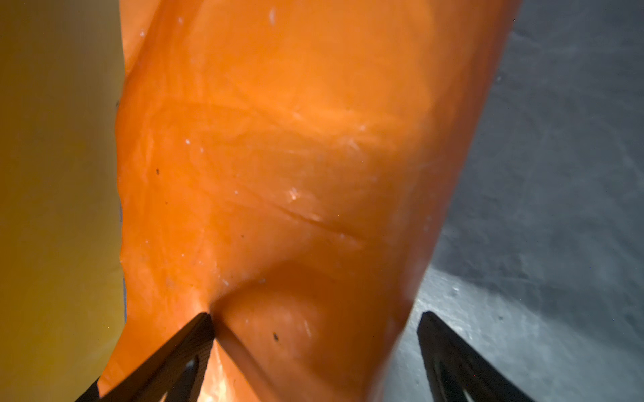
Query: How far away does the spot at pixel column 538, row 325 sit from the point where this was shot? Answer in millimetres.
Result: Around 100 mm
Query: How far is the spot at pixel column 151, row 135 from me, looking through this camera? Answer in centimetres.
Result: Around 9.0 cm
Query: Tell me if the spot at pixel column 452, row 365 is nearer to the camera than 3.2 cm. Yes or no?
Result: No
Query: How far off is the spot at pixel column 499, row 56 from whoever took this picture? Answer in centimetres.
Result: Around 9.3 cm
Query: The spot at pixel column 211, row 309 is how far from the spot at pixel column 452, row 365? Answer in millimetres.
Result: Around 93 mm
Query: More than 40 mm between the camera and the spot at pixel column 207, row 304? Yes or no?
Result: Yes
